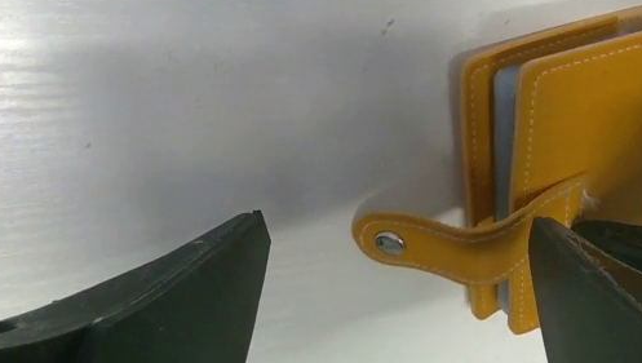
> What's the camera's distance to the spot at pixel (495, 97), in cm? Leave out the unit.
16
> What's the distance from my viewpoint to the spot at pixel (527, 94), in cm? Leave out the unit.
14
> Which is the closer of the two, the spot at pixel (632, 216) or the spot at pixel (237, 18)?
spot at pixel (237, 18)
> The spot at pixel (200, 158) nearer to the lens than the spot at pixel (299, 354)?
Yep
